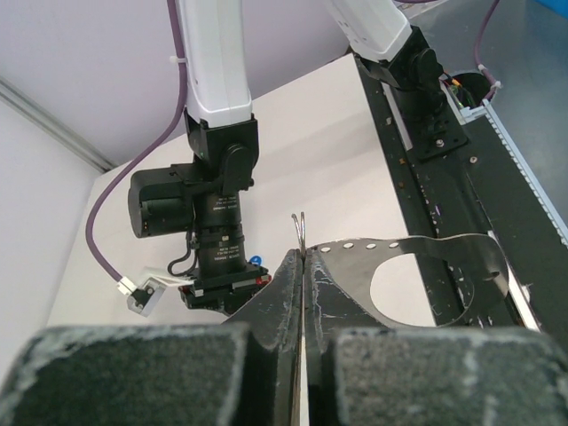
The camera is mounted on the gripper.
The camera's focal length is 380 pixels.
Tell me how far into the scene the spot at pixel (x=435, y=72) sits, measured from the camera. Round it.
In this image, the depth of the spot at pixel (x=435, y=72) is roughly 0.49 meters.
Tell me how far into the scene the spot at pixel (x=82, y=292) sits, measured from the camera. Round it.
In this image, the depth of the spot at pixel (x=82, y=292) is roughly 0.76 meters.
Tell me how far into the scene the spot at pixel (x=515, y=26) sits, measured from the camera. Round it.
In this image, the depth of the spot at pixel (x=515, y=26) is roughly 0.58 meters.
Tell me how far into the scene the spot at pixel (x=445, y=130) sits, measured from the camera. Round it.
In this image, the depth of the spot at pixel (x=445, y=130) is roughly 0.52 meters.
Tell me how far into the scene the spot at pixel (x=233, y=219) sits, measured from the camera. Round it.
In this image, the depth of the spot at pixel (x=233, y=219) is roughly 0.45 meters.
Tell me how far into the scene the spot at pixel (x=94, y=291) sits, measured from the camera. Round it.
In this image, the depth of the spot at pixel (x=94, y=291) is roughly 0.75 meters.
